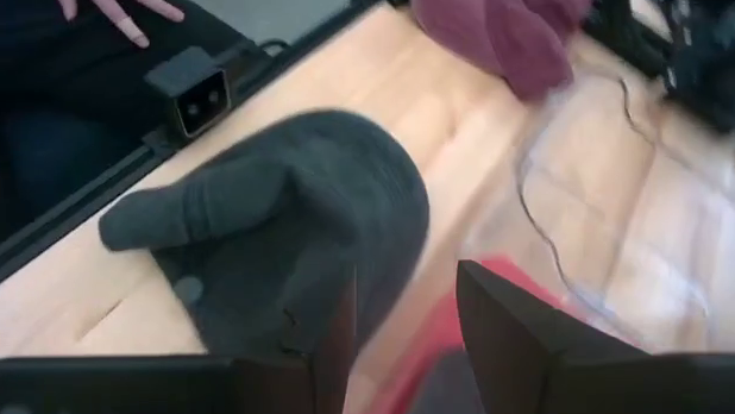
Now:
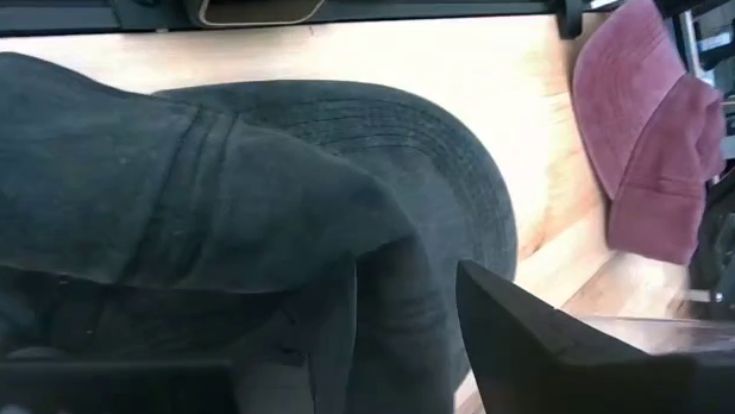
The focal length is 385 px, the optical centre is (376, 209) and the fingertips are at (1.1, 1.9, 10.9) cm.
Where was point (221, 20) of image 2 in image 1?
[195, 130]
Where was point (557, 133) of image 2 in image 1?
[429, 60]
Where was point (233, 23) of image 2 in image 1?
[201, 128]
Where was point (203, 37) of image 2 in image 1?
[197, 143]
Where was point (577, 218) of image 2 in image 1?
[481, 100]
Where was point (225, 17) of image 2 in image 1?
[197, 128]
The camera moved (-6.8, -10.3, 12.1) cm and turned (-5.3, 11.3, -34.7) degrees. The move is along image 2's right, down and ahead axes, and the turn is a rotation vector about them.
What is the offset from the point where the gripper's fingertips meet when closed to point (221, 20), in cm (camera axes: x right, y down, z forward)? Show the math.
In image 1: (195, 130)
Lens distortion: small
With the camera's turn undone = (195, 130) rotated by (5.3, -11.3, 34.7) degrees = (192, -44)
Disparity in y = -44 - 20 = -64 px
Pixels from centre = -44 - 209 = -253 px
Depth = (focal length * move down - pixels from centre * move ahead) / disparity = (385 * (-10.3) - (-253) * 12.1) / (-64) = (-3965.5 - (-3061.3)) / (-64) = -904.2 / (-64) = 14.1 cm
Right of the camera = (x - centre x) * depth / focal length = (221 - 376) * 14.1 / 385 = -5.7 cm
Down from the camera = (y - centre y) * depth / focal length = (20 - 209) * 14.1 / 385 = -6.9 cm
From the fingertips = (right, down, depth) - fingertips = (-5.7, -6.9, 14.1) - (1.1, 1.9, 10.9) = (-6.8, -8.8, 3.2) cm
Is that point where the fingertips would close? no
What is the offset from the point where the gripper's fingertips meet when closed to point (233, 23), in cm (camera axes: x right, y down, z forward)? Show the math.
In image 1: (201, 128)
Lens distortion: small
With the camera's turn undone = (201, 128) rotated by (5.3, -11.3, 34.7) degrees = (199, -41)
Disparity in y = -41 - 23 = -64 px
Pixels from centre = -41 - 209 = -250 px
Depth = (focal length * move down - pixels from centre * move ahead) / disparity = (385 * (-10.3) - (-250) * 12.1) / (-64) = (-3965.5 - (-3025)) / (-64) = -940.5 / (-64) = 14.7 cm
Right of the camera = (x - centre x) * depth / focal length = (233 - 376) * 14.7 / 385 = -5.5 cm
Down from the camera = (y - centre y) * depth / focal length = (23 - 209) * 14.7 / 385 = -7.1 cm
From the fingertips = (right, down, depth) - fingertips = (-5.5, -7.1, 14.7) - (1.1, 1.9, 10.9) = (-6.6, -9.0, 3.8) cm
Is that point where the fingertips would close? no
